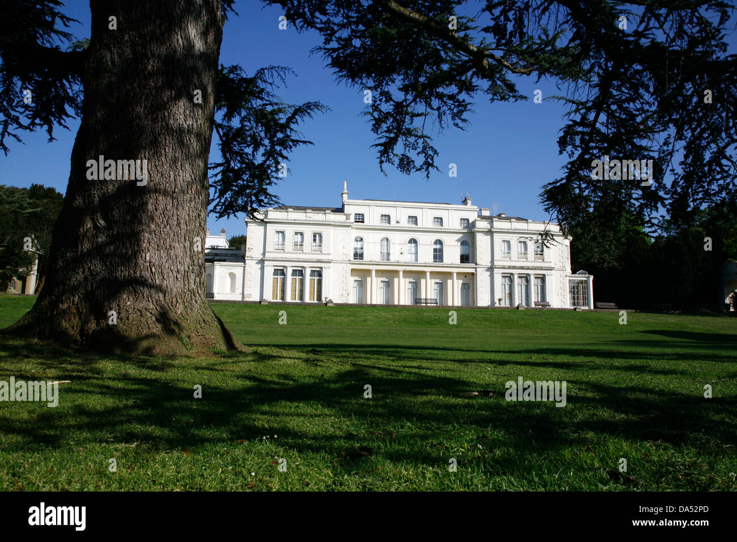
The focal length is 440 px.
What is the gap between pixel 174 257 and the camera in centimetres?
561

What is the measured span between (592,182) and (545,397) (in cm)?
406

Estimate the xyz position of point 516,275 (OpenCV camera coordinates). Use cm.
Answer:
(1553, 50, 4609)

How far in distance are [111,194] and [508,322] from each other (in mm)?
26616

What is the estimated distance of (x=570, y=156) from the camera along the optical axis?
263 inches

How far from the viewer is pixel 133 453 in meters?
2.41

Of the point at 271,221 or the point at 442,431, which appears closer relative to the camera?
the point at 442,431

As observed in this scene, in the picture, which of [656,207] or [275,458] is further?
[656,207]

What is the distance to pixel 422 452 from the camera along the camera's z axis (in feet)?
8.10

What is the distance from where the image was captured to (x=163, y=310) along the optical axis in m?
5.44

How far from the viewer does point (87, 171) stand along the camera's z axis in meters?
5.48

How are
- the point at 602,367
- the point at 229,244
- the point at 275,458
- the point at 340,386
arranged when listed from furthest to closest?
the point at 229,244, the point at 602,367, the point at 340,386, the point at 275,458

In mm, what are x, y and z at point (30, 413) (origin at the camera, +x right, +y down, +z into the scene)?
(-2345, 986, 3057)

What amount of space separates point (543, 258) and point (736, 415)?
4580 cm

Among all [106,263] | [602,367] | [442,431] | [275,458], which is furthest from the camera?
[602,367]

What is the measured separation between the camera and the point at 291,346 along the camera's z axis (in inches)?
401

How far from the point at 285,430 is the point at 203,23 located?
588 centimetres

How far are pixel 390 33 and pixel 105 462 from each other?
23.7ft

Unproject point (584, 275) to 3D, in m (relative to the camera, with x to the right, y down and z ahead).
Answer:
(22.10, 0.49, 44.97)

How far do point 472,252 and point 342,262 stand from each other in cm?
1410

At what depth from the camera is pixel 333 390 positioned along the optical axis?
4.04 meters

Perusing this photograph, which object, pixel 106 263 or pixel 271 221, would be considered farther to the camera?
pixel 271 221

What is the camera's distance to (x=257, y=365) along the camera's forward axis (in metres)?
5.07
